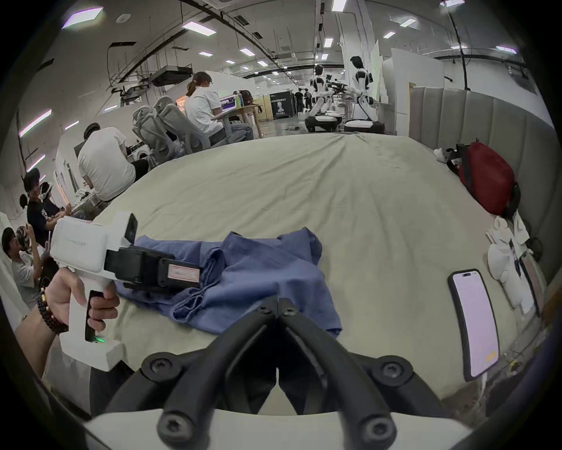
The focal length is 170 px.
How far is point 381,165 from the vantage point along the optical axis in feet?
1.464

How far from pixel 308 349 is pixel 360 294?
0.479ft

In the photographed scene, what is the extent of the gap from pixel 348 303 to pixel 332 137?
0.839m

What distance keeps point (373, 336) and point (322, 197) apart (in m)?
0.277

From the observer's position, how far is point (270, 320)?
8.1cm

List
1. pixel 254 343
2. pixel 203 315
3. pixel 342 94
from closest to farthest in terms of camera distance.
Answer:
pixel 254 343 < pixel 203 315 < pixel 342 94

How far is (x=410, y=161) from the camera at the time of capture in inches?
18.00

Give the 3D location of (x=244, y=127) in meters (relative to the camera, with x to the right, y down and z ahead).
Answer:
(-0.385, -1.021, 1.522)

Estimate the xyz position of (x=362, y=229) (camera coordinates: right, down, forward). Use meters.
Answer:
(0.136, 0.007, 0.256)

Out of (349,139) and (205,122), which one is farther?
(205,122)

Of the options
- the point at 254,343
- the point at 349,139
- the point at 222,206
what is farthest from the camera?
the point at 349,139

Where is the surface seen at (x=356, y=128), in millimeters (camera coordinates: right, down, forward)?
(1241, -1596, 2275)

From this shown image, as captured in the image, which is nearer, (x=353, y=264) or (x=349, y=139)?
(x=353, y=264)

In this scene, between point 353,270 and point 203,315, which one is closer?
point 203,315

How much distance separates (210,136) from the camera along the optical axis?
1.257 meters

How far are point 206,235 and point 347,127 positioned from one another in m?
2.961

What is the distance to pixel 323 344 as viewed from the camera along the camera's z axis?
0.060 metres

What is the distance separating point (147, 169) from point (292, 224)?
7.952 feet

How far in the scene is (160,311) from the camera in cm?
18.3

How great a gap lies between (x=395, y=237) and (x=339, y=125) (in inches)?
147.81

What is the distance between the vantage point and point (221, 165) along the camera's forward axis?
2.107 ft

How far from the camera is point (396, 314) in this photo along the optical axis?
0.145 metres

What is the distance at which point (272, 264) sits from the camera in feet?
0.602
